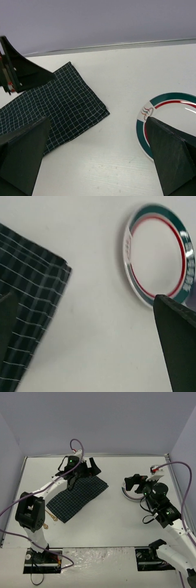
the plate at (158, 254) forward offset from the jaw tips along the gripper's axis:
229 millimeters
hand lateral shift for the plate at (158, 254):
129 millimeters to the right
